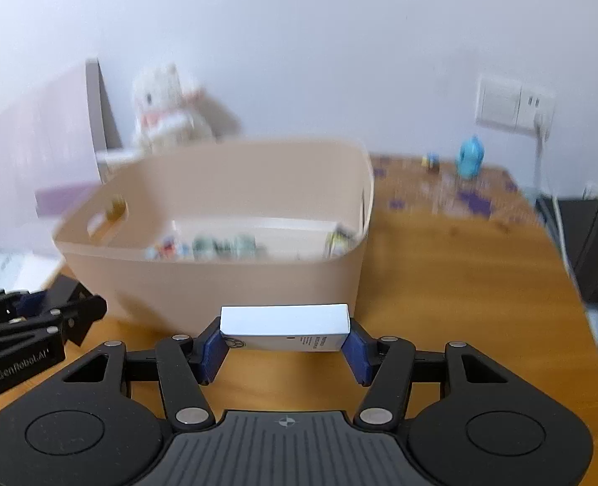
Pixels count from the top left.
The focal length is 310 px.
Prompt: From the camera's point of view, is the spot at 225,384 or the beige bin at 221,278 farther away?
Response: spot at 225,384

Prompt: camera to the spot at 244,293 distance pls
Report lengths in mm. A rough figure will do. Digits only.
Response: 205

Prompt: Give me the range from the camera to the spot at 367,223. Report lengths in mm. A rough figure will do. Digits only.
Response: 197

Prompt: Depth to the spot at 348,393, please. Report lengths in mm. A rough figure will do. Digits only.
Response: 227

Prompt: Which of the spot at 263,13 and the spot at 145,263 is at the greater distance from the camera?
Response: spot at 263,13

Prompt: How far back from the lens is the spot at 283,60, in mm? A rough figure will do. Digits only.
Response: 494

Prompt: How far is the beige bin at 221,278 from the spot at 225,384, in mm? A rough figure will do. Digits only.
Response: 108

